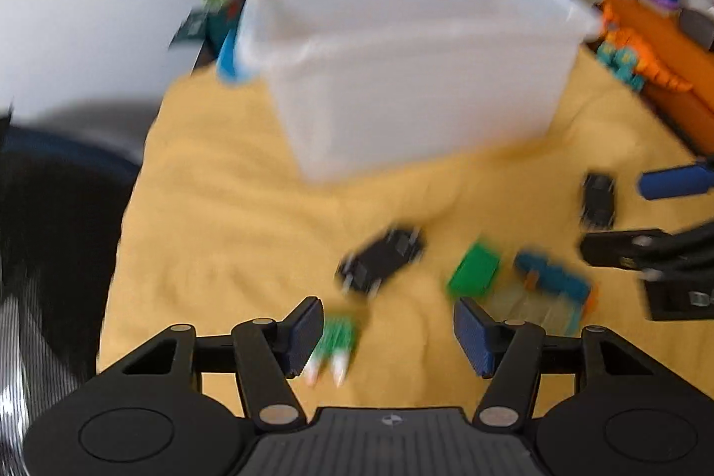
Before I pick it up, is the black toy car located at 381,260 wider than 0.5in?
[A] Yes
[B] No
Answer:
A
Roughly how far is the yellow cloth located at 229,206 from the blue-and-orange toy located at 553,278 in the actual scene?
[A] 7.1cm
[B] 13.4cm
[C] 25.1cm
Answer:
C
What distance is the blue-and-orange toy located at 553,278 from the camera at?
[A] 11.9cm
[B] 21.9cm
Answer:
B
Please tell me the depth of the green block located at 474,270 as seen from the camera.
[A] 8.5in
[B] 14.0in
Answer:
A
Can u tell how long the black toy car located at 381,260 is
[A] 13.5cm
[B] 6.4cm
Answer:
B
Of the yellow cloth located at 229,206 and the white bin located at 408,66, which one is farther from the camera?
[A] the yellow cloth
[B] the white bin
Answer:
A
